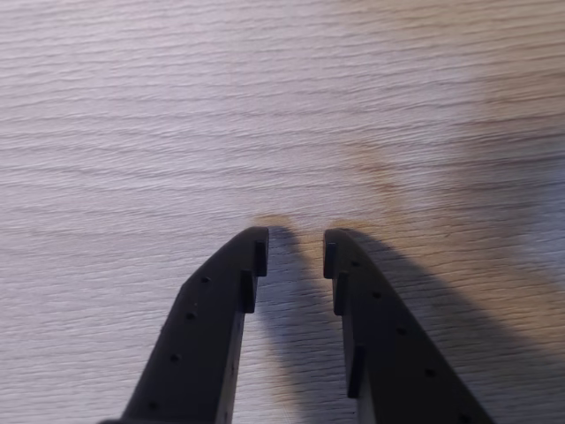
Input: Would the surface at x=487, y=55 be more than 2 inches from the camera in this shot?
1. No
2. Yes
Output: 2
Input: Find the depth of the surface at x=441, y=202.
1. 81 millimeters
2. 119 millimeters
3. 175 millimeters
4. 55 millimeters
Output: 2
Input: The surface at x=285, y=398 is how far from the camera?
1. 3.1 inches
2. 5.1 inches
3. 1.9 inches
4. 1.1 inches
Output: 2
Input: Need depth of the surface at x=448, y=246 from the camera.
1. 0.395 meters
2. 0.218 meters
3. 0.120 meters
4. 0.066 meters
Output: 3
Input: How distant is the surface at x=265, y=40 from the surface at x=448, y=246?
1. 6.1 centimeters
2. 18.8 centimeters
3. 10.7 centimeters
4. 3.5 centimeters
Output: 3
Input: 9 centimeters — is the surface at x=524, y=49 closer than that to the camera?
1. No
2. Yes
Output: 1
